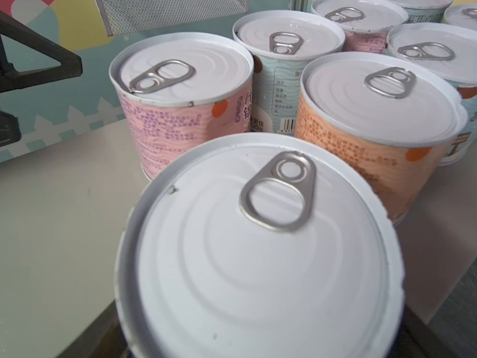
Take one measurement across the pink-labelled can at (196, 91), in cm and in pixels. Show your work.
Actual span ≈ 6.6 cm
Opposite edges: (126, 116), (252, 72)
Apparent span = √((252 - 126)² + (116 - 72)²) = 133 px
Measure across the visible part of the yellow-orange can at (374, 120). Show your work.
Actual span ≈ 7.2 cm
Opposite edges: (303, 72), (437, 163)
Apparent span = √((437 - 303)² + (163 - 72)²) = 162 px
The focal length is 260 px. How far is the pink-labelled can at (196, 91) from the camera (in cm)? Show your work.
Depth = focal length × actual span / apparent span = 260 × 6.6 / 133 = 12.9 cm
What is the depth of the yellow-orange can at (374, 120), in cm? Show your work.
Depth = focal length × actual span / apparent span = 260 × 7.2 / 162 = 11.6 cm
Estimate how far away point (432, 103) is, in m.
0.120
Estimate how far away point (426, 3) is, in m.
0.222
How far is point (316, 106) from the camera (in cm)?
11.3
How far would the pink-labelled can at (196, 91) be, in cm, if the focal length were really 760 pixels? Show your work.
Depth = focal length × actual span / apparent span = 760 × 6.6 / 133 = 37.7 cm
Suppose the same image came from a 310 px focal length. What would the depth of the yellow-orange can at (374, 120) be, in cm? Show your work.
Depth = focal length × actual span / apparent span = 310 × 7.2 / 162 = 13.8 cm
